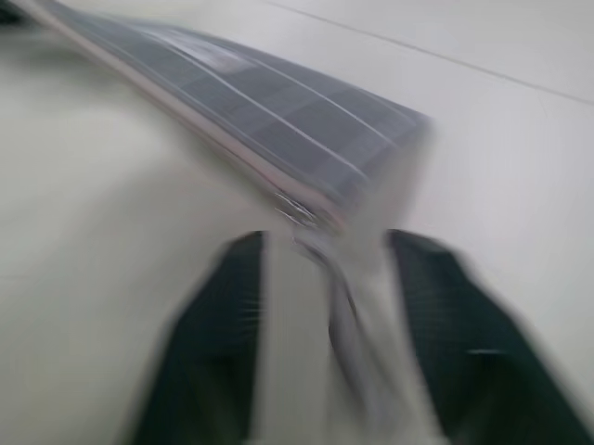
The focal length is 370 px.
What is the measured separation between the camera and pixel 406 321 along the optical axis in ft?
0.281

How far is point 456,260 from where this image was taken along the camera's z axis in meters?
0.080

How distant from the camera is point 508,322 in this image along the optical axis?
0.222 ft

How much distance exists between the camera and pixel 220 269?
79 millimetres
